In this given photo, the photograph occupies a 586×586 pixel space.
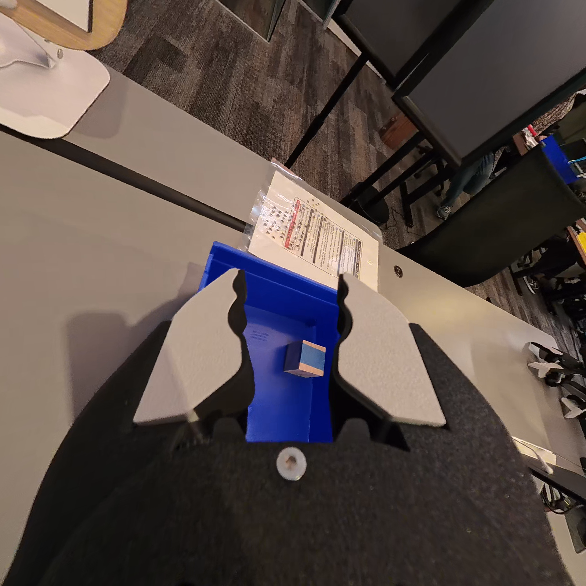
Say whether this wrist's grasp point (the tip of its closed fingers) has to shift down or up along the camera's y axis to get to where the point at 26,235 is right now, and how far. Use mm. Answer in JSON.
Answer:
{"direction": "up", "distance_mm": 46}

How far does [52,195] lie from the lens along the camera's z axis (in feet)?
0.865

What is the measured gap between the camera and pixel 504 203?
2.531 ft

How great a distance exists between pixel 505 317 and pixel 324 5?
12.896ft

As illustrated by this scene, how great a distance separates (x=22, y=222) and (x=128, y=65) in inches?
61.08

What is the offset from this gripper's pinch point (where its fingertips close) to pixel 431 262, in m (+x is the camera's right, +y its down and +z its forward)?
(0.534, -0.106, 0.803)

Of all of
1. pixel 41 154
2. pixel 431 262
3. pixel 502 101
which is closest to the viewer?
pixel 41 154

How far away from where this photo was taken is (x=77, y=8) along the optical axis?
18.0cm

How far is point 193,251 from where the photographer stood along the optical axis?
12.91 inches

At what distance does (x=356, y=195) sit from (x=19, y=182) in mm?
751

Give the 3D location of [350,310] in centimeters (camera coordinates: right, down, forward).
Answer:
(2.3, 0.7, 9.7)

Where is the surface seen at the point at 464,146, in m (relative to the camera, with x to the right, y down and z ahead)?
(0.396, -0.337, 0.568)

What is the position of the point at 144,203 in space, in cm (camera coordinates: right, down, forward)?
(-18.9, -11.4, 31.3)

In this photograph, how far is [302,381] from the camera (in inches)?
13.71

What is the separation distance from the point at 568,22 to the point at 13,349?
2.845ft

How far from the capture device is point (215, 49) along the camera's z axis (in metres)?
1.632

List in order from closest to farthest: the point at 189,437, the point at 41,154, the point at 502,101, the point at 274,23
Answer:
the point at 189,437
the point at 41,154
the point at 502,101
the point at 274,23

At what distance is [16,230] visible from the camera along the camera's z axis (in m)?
0.239

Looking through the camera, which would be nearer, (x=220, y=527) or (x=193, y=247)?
(x=220, y=527)

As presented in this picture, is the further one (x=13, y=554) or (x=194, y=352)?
(x=13, y=554)

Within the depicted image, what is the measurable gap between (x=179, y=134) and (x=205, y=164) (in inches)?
2.17

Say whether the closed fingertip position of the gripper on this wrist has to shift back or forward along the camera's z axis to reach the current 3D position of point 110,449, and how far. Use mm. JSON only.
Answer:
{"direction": "back", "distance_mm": 89}

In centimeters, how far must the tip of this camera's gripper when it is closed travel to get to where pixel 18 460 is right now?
26.4

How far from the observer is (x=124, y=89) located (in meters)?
0.351

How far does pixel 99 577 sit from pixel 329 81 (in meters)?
3.180

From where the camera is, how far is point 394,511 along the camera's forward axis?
0.043m
